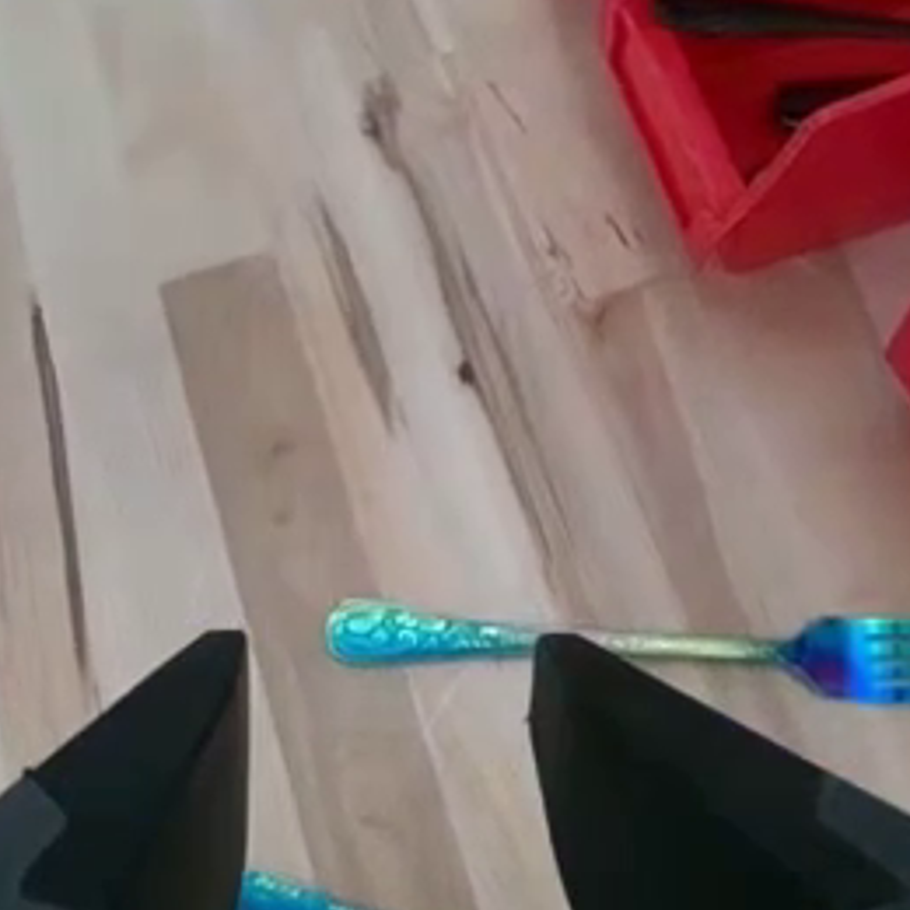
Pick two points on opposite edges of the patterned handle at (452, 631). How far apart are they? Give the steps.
Actual size ≈ 6.5 cm
Edge pixels: (327, 631), (537, 631)
Size in the image = 537 - 327 = 210 px
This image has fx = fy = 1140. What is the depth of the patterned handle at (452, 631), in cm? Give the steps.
Depth = focal length · actual size / size in the image = 1140 · 6.5 / 210 = 35.3 cm
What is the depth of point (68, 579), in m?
0.382
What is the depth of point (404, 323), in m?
0.395
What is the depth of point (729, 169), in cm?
34.6
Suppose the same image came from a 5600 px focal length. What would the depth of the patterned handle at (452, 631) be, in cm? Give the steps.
Depth = focal length · actual size / size in the image = 5600 · 6.5 / 210 = 173.3 cm
